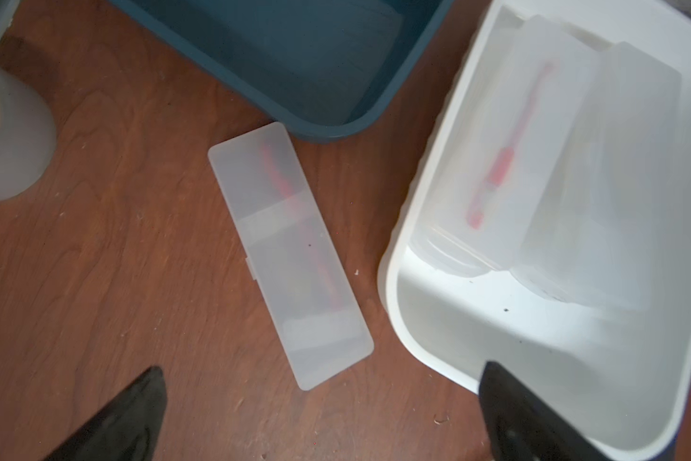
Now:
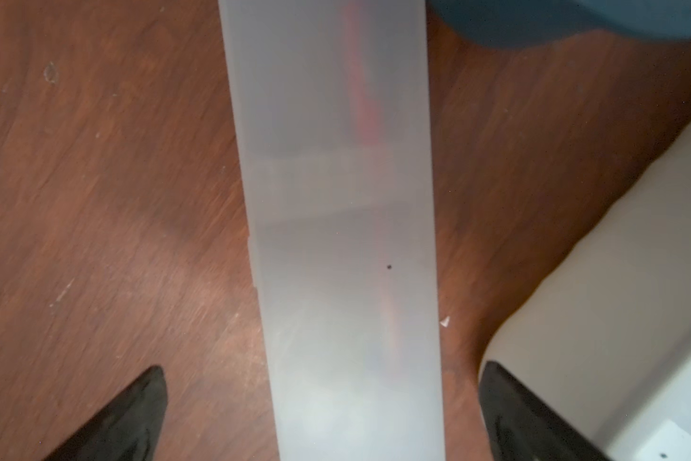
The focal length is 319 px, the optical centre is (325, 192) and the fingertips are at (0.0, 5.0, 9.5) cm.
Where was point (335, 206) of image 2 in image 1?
[281, 230]
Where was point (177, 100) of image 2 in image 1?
[198, 208]
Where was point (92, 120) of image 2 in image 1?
[161, 229]
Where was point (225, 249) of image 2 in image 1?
[236, 270]
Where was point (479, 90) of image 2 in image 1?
[333, 159]
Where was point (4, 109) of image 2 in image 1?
[121, 237]
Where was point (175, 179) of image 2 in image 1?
[204, 244]
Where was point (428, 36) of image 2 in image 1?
[295, 149]
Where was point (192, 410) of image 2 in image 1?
[239, 366]
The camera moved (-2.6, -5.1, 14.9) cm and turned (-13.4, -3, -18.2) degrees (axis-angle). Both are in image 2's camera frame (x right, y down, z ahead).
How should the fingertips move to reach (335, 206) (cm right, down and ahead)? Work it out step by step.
In image 1: (281, 230)
Lens distortion: small, but non-square pixels can throw off triangulation
Depth by eye ~ 13.4 cm
Right of the camera = (x - centre x) * depth / focal length = (335 - 325) * 13.4 / 319 = 0.4 cm
Down from the camera = (y - centre y) * depth / focal length = (206 - 192) * 13.4 / 319 = 0.6 cm
Offset = (right, down, depth) - fingertips = (0.4, 0.6, 13.4) - (0.0, 5.0, 9.5) = (0.4, -4.4, 3.9) cm
Would closing now pinch that exact spot? no
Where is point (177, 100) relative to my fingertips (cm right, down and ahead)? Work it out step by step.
In image 1: (198, 208)
Lens distortion: small
Without the rotation = (198, 208) rotated by (13.4, 3, 18.2) degrees = (227, 96)
Parallax in x = 227 - 177 = 50 px
Pixels from centre = 227 - 325 = -98 px
Depth = (focal length * move right - pixels from centre * move ahead) / parallax = (319 * (-2.6) - (-98) * 14.9) / 50 = (-829.4 - (-1460.2)) / 50 = 630.8 / 50 = 12.6 cm
Right of the camera ~ -5.8 cm
Down from the camera ~ -3.4 cm
Offset = (right, down, depth) - fingertips = (-5.8, -3.4, 12.6) - (0.0, 5.0, 9.5) = (-5.8, -8.4, 3.1) cm
Would closing now pinch that exact spot? no
